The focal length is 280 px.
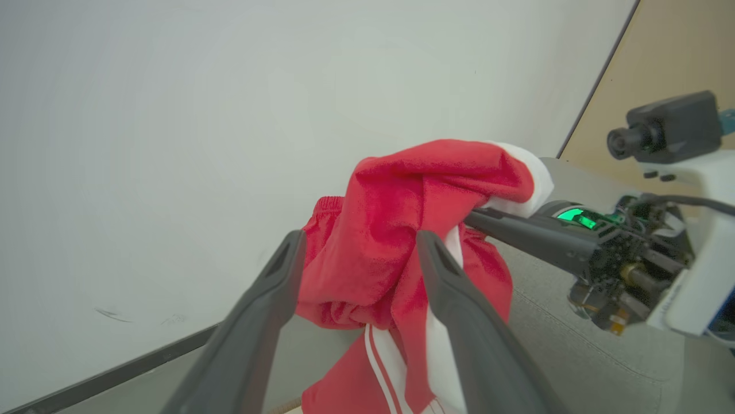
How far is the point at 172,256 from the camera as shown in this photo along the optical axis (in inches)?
17.77

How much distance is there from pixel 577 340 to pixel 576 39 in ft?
3.64

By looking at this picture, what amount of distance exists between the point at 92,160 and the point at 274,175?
0.24 metres

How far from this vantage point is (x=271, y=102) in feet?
1.42

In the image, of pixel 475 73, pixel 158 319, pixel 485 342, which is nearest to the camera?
pixel 485 342

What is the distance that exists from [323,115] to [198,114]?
0.20 m

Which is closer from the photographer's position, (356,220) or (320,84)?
(356,220)

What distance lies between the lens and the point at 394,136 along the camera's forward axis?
2.141 feet

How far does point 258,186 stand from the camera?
491mm

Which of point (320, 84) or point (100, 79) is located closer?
point (100, 79)

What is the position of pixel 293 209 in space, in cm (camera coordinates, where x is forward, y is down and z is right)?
(56.7, 2.3, -14.8)

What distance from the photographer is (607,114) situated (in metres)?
1.28

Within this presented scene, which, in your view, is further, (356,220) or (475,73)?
(475,73)

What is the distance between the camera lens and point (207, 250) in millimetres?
487

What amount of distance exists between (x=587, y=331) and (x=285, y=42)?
0.58 metres

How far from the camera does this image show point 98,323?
1.384 feet

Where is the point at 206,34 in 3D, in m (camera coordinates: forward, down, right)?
(0.340, -0.201, -0.198)

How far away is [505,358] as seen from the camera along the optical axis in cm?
6.0

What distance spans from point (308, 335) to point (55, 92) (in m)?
0.60

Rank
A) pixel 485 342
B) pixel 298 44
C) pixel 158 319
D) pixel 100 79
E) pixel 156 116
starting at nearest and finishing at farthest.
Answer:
pixel 485 342, pixel 100 79, pixel 156 116, pixel 298 44, pixel 158 319

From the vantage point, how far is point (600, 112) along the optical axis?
4.311 ft

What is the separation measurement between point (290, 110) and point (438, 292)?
17.29 inches

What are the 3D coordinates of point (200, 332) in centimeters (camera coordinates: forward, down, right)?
(56.6, 27.4, -34.1)
